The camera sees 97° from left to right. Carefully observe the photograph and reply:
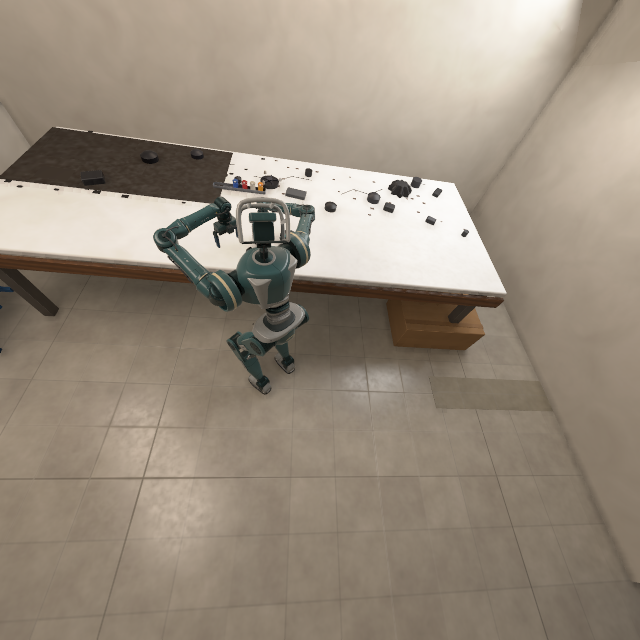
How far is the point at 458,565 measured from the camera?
1.730 metres

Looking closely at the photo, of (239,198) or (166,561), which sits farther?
(239,198)

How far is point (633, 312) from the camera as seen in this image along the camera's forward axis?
1902 mm

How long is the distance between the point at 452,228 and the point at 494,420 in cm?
161.5

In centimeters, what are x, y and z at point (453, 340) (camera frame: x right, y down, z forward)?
(115.9, 17.8, 244.5)

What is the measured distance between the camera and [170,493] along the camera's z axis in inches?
67.37

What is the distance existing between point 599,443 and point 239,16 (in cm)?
418.0

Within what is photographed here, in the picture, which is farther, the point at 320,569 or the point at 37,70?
the point at 37,70

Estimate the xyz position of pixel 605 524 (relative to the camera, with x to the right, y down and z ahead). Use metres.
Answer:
(2.005, 1.436, 1.978)

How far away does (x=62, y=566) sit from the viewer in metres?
1.477

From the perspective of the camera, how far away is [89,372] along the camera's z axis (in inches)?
79.52

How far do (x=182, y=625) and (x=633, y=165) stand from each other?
154.62 inches

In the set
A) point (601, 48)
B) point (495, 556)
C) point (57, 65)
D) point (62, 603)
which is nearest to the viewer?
point (62, 603)

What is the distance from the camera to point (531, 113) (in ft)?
8.990

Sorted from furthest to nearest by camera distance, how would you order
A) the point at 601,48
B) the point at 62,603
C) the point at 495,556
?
the point at 601,48
the point at 495,556
the point at 62,603

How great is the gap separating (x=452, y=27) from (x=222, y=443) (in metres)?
3.600

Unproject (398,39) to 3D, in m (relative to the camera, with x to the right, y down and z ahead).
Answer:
(0.637, -2.276, 2.286)

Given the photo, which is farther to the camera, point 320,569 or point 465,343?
point 465,343

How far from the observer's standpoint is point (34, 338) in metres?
2.092

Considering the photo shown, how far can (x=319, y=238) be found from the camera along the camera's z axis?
205.6 cm

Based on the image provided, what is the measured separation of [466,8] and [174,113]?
8.522 feet

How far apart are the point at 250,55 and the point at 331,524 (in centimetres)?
359.0

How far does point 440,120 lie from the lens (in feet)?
9.115
